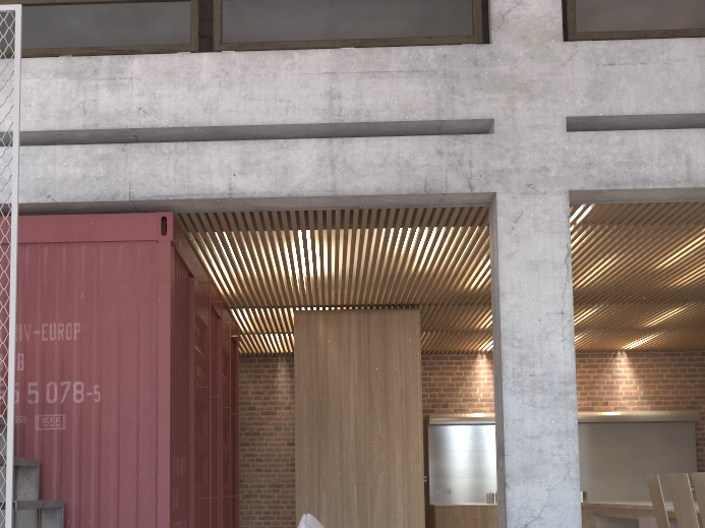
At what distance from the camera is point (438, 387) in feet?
47.0

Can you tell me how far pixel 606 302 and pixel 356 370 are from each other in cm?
308

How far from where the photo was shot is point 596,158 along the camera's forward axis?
688 centimetres

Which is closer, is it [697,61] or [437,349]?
[697,61]

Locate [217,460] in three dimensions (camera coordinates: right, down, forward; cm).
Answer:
(-143, 207, 923)

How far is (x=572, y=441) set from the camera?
6357mm

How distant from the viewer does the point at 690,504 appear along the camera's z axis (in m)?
6.68

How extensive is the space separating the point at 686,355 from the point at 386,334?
641cm

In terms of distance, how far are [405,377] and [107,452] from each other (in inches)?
184

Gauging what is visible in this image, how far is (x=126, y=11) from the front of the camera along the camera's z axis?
7222mm

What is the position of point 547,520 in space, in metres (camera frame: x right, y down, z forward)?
(1.39, 1.81, 6.21)

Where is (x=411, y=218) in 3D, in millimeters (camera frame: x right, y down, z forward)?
(469, -355, 7372)

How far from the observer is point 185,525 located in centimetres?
707

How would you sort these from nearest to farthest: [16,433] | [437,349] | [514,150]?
[16,433] → [514,150] → [437,349]

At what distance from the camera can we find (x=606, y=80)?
7033 mm

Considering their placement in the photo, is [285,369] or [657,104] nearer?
[657,104]

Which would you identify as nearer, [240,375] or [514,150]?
[514,150]

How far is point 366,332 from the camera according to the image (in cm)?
1048

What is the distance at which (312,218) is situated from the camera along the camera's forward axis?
7.30 meters

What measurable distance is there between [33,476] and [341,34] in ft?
13.3

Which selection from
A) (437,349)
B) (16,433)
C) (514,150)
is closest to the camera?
(16,433)

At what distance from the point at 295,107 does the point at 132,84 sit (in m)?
1.25

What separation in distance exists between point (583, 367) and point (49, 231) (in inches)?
391
